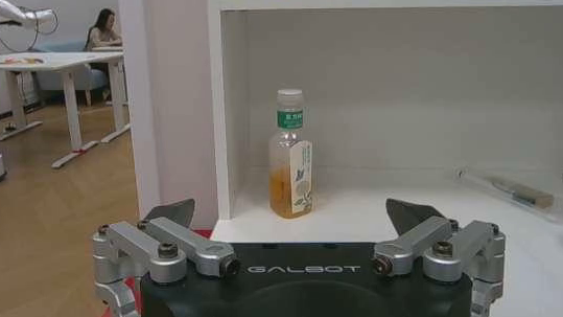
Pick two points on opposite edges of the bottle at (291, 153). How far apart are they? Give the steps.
True size ≈ 6.6 cm
Edge pixels: (270, 153), (311, 153)
Size in pixels = 311 - 270 = 41 px
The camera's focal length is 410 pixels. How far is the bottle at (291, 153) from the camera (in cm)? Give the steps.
Depth = focal length * true size / size in pixels = 410 * 6.6 / 41 = 66.0 cm
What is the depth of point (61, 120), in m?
4.25
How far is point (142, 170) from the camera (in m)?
0.91
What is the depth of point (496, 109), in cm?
81.6
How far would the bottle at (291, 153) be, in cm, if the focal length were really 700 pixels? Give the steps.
Depth = focal length * true size / size in pixels = 700 * 6.6 / 41 = 112.7 cm
